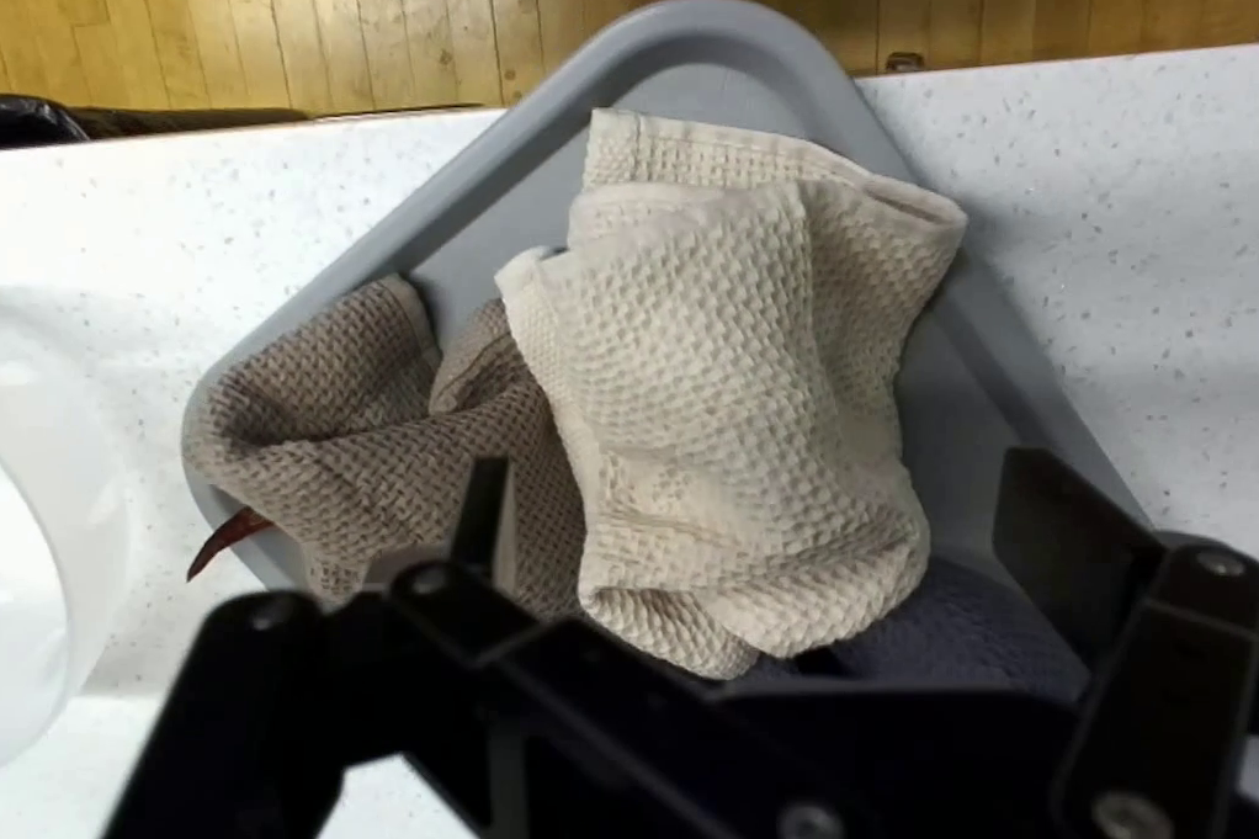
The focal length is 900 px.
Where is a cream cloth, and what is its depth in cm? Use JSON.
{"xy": [738, 419], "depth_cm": 25.6}
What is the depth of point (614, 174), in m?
0.315
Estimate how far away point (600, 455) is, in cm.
30.5
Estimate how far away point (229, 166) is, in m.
0.343
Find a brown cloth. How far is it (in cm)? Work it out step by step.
Position in the image: (382, 468)
Edges: (185, 424), (563, 453)
Size in the image = √((563 - 185)² + (453 - 424)²) = 379 px
True size ≈ 12.7 cm
Distance = focal length × true size / size in the image = 900 × 12.7 / 379 = 30.2 cm
